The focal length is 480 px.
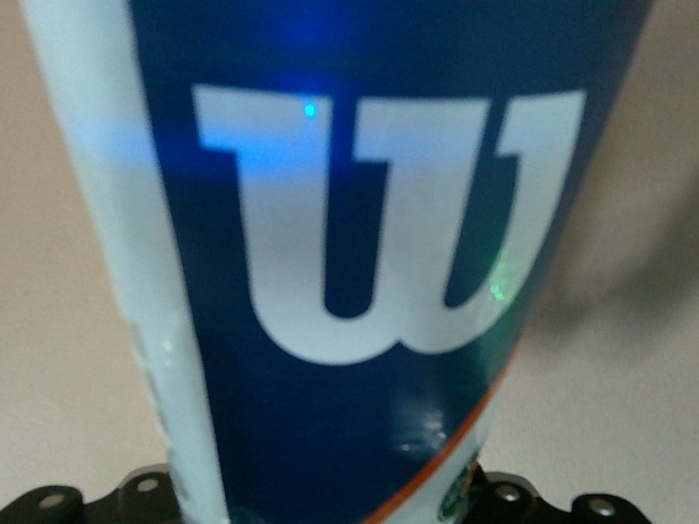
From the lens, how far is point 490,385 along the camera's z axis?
0.467ft

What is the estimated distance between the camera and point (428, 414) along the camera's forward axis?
86 mm

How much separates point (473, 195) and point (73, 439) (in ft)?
0.784

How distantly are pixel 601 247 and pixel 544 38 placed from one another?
58mm

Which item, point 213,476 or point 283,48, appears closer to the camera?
point 283,48

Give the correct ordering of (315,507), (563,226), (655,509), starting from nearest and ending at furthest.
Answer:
1. (315,507)
2. (563,226)
3. (655,509)

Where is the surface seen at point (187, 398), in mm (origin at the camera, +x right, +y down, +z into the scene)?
(-28, 23, 81)

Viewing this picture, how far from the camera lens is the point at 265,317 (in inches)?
2.81

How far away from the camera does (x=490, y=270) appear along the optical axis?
0.088m

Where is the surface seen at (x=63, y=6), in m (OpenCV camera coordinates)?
(-0.040, -0.036, 0.069)

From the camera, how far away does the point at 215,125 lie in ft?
0.217

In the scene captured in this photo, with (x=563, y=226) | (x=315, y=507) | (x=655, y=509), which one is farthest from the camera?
(x=655, y=509)

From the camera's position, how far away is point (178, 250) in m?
0.072

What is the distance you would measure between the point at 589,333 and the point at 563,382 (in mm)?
21

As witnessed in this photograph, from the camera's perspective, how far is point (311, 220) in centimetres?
6.8

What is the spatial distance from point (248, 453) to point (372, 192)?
49 mm

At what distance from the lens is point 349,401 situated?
0.254 feet

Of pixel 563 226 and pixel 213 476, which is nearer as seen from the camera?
pixel 213 476

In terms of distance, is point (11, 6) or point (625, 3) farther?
point (11, 6)

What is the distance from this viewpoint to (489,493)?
0.108 metres

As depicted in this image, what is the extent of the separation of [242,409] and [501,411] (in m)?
0.106

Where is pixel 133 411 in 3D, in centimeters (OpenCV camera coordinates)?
(-9.3, 6.4, 20.4)

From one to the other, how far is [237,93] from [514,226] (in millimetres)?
62
